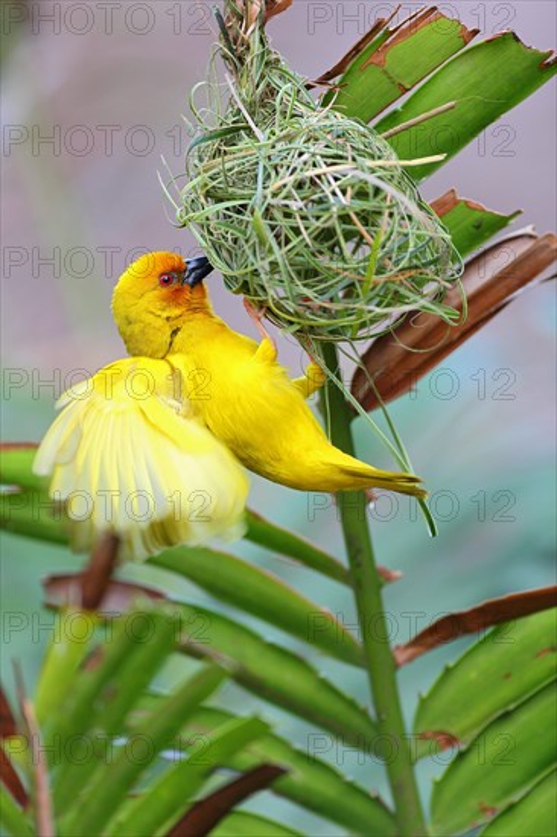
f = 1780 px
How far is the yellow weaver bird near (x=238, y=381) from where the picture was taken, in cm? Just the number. 65.5
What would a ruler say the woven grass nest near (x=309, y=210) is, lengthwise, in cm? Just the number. 11.2
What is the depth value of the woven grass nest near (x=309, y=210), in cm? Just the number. 57.6
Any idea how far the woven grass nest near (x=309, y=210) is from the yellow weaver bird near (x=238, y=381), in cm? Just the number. 9.8
